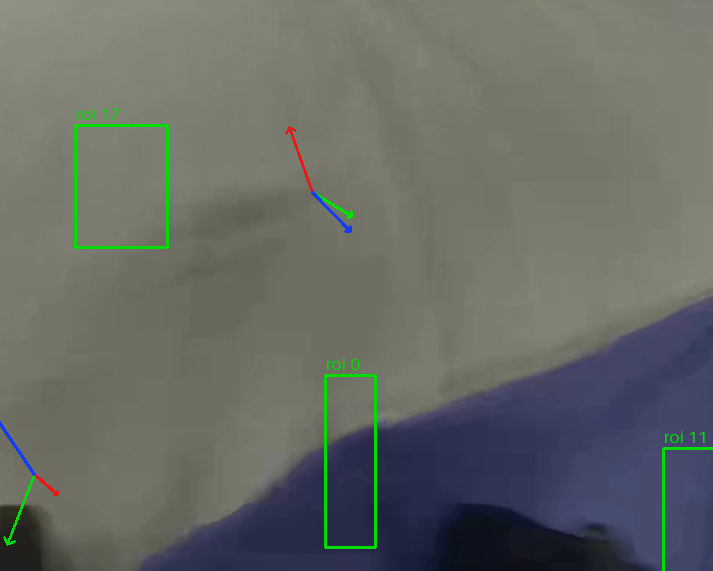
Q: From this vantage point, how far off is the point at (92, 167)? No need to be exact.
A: 0.16 m
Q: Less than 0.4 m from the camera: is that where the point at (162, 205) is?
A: yes
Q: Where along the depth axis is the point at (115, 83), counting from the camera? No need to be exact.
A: 0.19 m
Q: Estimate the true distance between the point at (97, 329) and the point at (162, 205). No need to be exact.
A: 0.05 m
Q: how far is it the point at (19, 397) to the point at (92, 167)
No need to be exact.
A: 0.10 m
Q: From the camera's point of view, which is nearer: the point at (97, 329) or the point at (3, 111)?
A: the point at (97, 329)
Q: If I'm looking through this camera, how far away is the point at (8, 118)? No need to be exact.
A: 0.17 m
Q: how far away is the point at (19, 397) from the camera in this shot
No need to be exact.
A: 0.11 m
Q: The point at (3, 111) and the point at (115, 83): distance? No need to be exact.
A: 0.07 m
